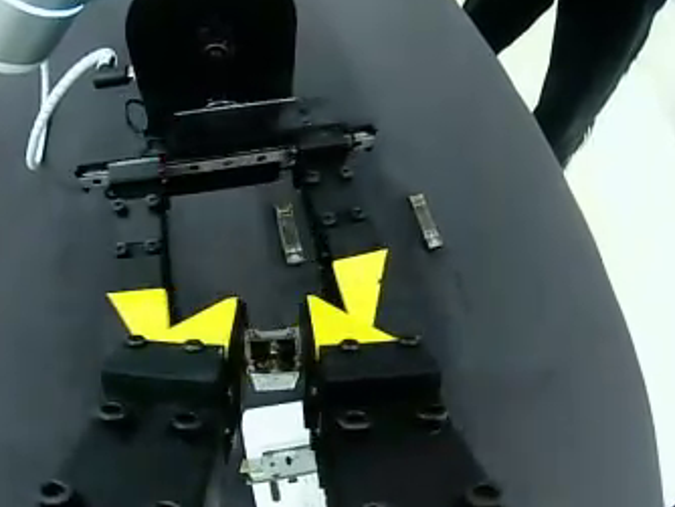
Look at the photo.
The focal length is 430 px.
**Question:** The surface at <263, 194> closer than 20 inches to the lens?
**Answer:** Yes

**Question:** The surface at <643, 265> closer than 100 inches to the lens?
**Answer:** Yes

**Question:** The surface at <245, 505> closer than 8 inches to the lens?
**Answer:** No

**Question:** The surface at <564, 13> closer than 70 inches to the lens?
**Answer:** Yes

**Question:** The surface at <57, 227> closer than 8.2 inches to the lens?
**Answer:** No

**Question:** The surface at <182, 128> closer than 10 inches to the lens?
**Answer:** Yes

